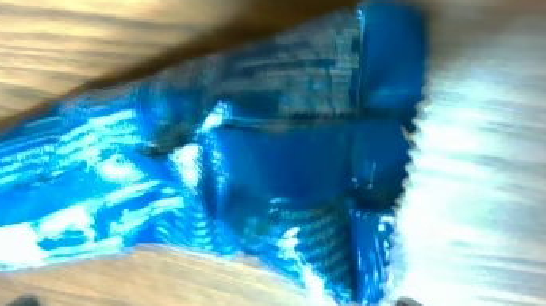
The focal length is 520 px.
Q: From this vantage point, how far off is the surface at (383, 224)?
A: 9.4 centimetres
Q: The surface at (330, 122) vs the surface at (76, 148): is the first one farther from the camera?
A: no
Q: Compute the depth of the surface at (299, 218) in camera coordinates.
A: 8.9 centimetres
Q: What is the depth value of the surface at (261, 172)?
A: 9.0 centimetres
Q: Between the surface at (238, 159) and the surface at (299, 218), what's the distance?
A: 1.5 centimetres
